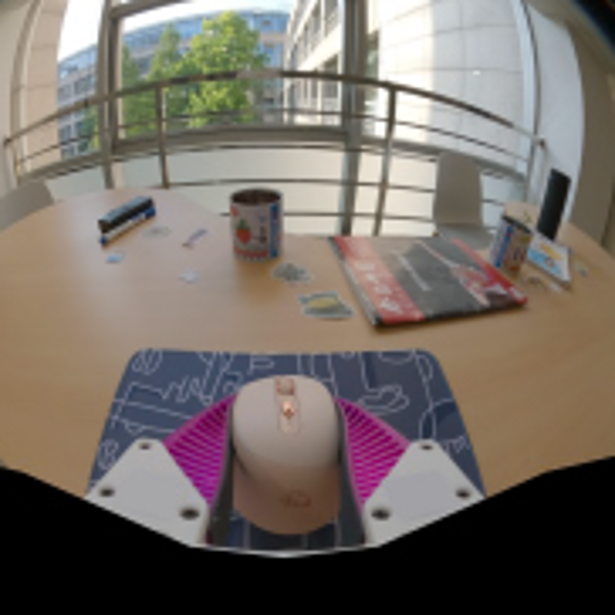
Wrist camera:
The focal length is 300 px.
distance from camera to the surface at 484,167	1708 mm
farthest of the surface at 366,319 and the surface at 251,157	the surface at 251,157
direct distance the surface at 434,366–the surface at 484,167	2165 mm
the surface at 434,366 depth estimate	268 mm
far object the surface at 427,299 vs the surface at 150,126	the surface at 150,126
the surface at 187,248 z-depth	421 mm
